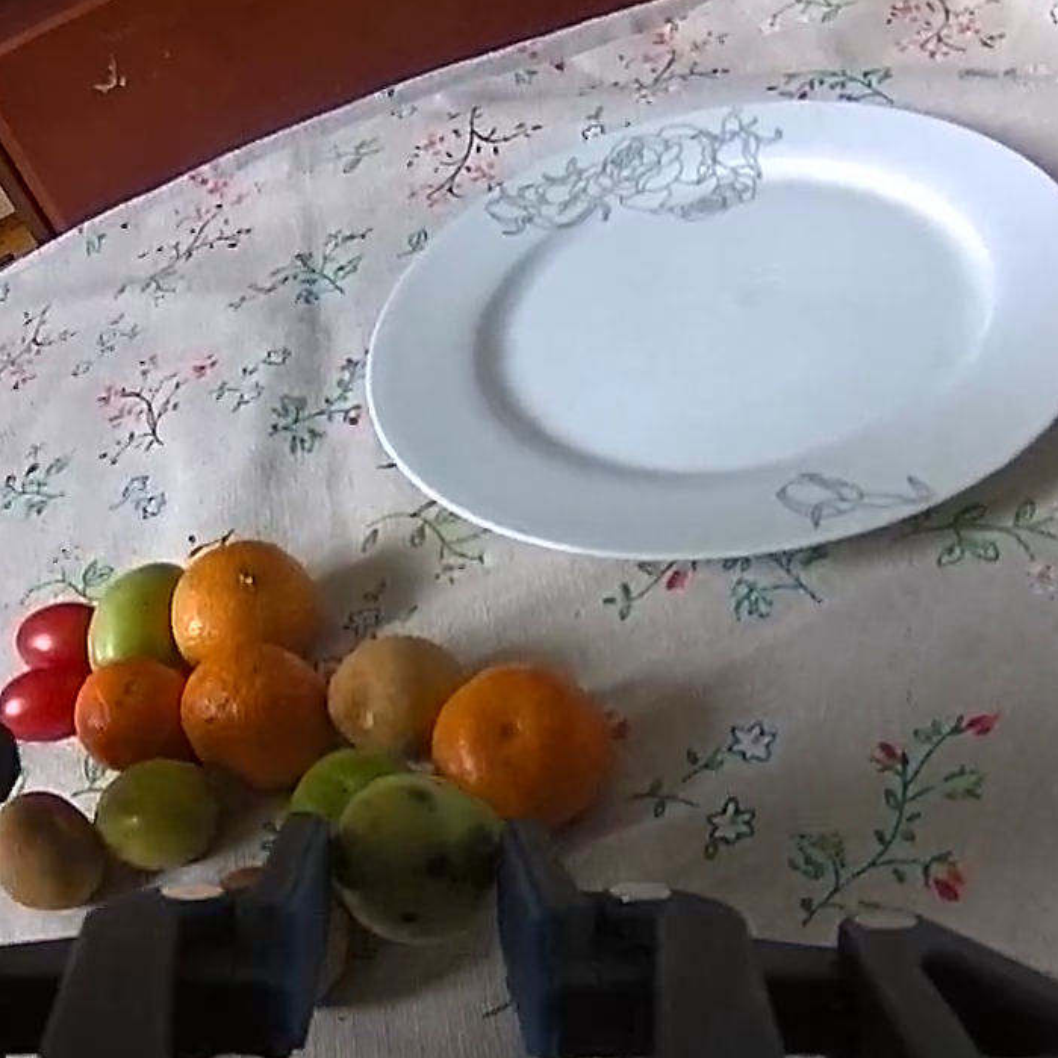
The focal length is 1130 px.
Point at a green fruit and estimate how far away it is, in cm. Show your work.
Location: (158, 813)
Edges: (135, 764), (179, 864)
Apparent span = sqrt((179 - 135)^2 + (864 - 764)^2) = 109 px
True span: about 2.3 cm
Depth = focal length * true span / apparent span = 1130 * 2.3 / 109 = 23.8 cm
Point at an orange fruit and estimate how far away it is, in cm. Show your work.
Location: (518, 737)
Edges: (454, 692), (599, 791)
Apparent span = sqrt((599 - 454)^2 + (791 - 692)^2) = 176 px
True span: about 3.3 cm
Depth = focal length * true span / apparent span = 1130 * 3.3 / 176 = 21.2 cm
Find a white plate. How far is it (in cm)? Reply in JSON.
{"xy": [728, 327], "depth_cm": 29.1}
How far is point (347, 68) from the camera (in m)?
0.448
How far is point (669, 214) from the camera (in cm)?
33.7
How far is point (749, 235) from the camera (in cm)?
31.6
